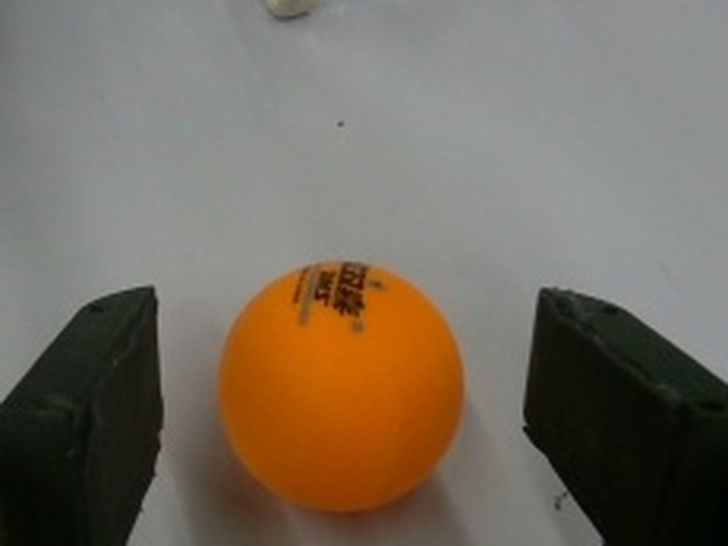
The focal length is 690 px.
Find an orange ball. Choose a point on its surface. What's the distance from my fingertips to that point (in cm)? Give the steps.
Where the fingertips would meet: at (343, 335), depth ≈ 11.2 cm
Orange ball: at (341, 389), depth ≈ 9.5 cm
Forward = object depth − fingertip depth = 9.5 − 11.2 = -1.7 cm
Right of the fingertips ≈ -0.1 cm
Down from the fingertips ≈ 0.7 cm
Straight-line distance = √(forward² + right² + down²) = √((-1.7)² + (-0.1)² + 0.7²) = 1.8 cm
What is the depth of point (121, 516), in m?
0.08
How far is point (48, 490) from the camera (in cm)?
6.7
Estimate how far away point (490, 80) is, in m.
0.17
